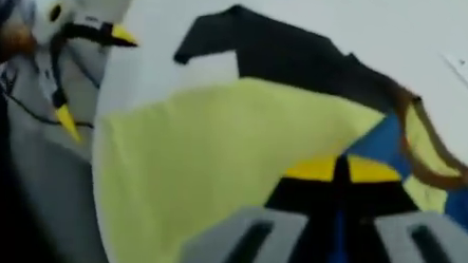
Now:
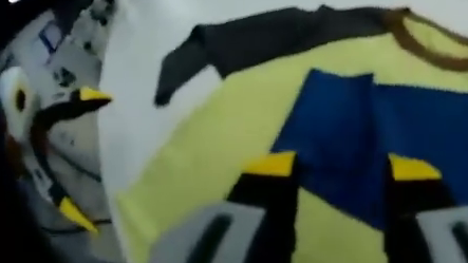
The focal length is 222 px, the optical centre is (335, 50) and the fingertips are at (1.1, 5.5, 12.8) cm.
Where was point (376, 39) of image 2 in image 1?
[375, 115]
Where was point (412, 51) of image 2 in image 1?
[398, 142]
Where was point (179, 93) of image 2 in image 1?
[197, 60]
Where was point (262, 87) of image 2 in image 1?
[265, 104]
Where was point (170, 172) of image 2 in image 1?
[162, 126]
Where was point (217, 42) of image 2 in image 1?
[247, 34]
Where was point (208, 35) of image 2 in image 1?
[244, 18]
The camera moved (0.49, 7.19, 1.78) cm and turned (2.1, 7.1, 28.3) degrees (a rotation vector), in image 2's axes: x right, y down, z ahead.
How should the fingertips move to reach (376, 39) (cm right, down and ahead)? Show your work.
Same point in image 1: (375, 115)
Lens distortion: small
Without the rotation = (375, 115) rotated by (-2.1, -7.1, -28.3) degrees = (376, 102)
Disparity in y = 102 - 39 = 63 px
Pixels from centre = 102 - 50 = 52 px
Depth = (focal length * move down - pixels from centre * move ahead) / disparity = (222 * 7.19 - 52 * 1.78) / 63 = (1596.18 - 92.56) / 63 = 1503.62 / 63 = 23.9 cm
Right of the camera = (x - centre x) * depth / focal length = (376 - 335) * 23.9 / 222 = 4.4 cm
Down from the camera = (y - centre y) * depth / focal length = (39 - 50) * 23.9 / 222 = -1.2 cm
Offset = (right, down, depth) - fingertips = (4.4, -1.2, 23.9) - (1.1, 5.5, 12.8) = (3.3, -6.7, 11.1) cm
Between the fingers? no
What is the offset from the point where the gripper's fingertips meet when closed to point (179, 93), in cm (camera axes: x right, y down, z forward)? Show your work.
Same point in image 1: (197, 60)
Lens distortion: too large to triangulate
Estimated depth ~ 23.1 cm
Right of the camera ~ -20.2 cm
Down from the camera ~ 5.6 cm
Offset = (right, down, depth) - fingertips = (-20.2, 5.6, 23.1) - (1.1, 5.5, 12.8) = (-21.3, 0.1, 10.3) cm
Between the fingers? no
